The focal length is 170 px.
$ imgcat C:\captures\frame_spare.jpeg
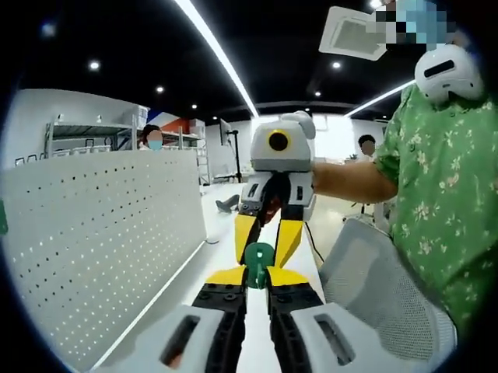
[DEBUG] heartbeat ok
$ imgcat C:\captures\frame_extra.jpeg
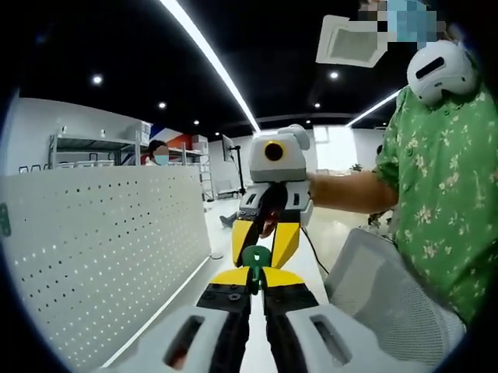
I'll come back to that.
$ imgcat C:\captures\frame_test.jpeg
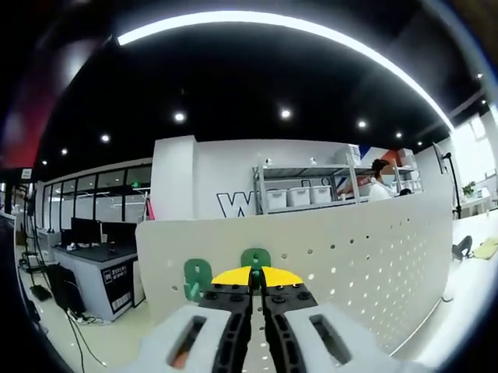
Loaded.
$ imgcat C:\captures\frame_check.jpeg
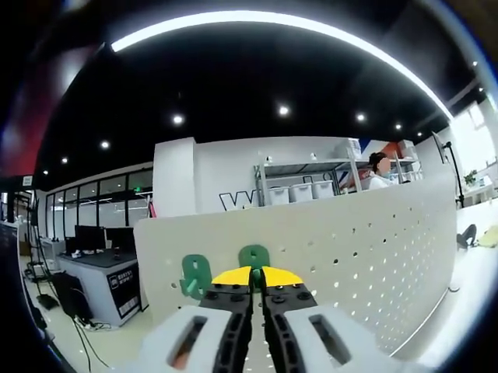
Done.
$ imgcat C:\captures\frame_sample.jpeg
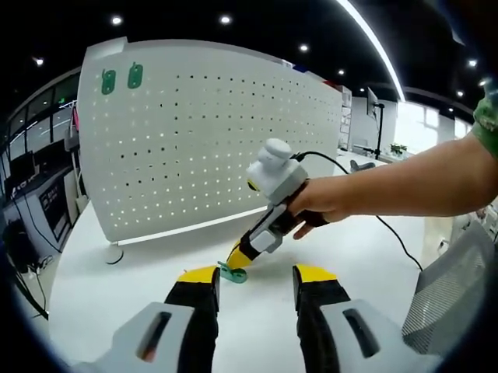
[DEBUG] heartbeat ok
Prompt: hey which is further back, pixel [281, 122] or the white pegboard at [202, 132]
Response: pixel [281, 122]

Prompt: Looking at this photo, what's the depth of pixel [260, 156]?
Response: 0.21 m

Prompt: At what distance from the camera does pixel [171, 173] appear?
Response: 0.27 m

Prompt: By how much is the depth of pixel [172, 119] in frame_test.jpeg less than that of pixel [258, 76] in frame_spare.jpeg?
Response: 0.51 m

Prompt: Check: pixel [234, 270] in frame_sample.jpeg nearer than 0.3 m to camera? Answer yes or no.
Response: yes

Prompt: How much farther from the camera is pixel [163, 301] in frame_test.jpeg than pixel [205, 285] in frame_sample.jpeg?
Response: 0.04 m

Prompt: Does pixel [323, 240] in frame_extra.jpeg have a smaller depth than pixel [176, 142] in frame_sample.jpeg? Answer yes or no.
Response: no

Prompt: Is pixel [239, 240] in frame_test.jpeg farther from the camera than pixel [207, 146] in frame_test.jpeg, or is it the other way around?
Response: pixel [207, 146] in frame_test.jpeg

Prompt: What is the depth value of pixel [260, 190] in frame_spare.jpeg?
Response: 0.20 m

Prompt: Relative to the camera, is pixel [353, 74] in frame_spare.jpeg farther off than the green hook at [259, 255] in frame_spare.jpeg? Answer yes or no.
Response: yes

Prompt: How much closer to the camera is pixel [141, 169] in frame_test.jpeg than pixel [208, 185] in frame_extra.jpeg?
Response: 1.86 m

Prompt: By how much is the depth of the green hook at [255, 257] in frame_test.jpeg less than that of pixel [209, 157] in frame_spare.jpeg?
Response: 5.31 m

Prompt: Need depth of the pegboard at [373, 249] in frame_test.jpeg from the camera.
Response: 0.15 m

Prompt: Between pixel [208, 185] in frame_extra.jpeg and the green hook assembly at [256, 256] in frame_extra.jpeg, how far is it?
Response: 4.90 m

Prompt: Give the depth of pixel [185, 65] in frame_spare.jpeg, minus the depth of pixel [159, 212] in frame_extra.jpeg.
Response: 1.80 m

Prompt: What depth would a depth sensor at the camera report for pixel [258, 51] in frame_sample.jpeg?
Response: 2.47 m

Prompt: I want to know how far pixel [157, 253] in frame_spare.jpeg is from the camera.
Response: 0.35 m

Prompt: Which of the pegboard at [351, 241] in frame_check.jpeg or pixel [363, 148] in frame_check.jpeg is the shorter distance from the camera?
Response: the pegboard at [351, 241] in frame_check.jpeg

